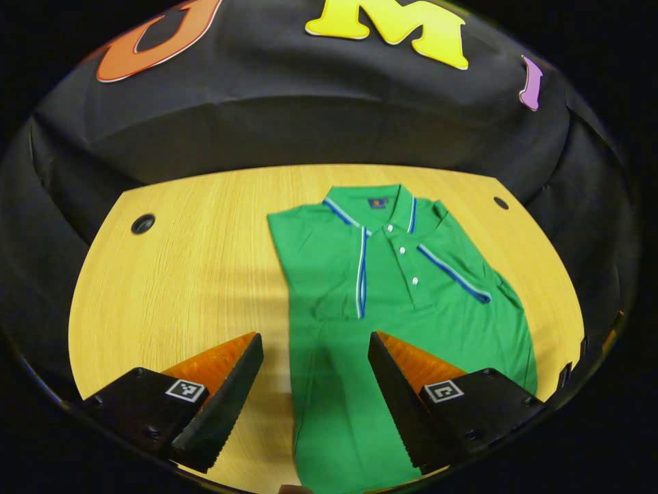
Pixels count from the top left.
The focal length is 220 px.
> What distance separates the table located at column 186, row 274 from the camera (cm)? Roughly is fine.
Depth: 25cm.
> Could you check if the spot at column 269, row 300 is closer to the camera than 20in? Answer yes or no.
Yes
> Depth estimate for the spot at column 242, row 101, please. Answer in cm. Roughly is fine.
The spot at column 242, row 101 sits about 28cm away.
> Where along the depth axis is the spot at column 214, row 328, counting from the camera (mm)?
Around 207mm.
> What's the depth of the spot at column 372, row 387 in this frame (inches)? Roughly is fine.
Depth: 7in.
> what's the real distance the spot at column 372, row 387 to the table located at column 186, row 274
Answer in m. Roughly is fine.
~0.28m
